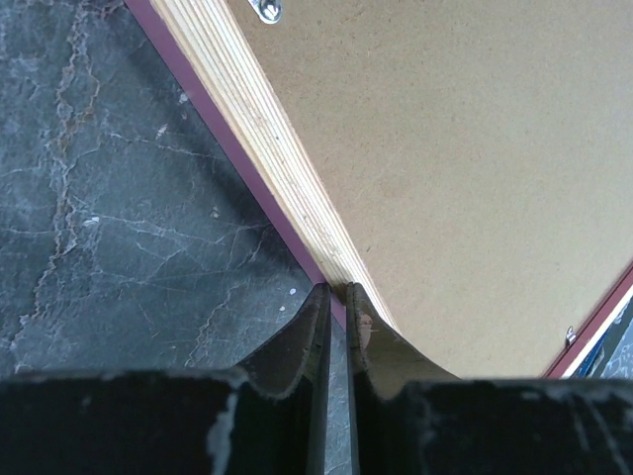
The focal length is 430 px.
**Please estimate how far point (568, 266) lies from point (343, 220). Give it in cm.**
20 cm.

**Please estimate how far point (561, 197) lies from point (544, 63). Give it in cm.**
8 cm.

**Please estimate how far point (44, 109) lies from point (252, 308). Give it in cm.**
9 cm.

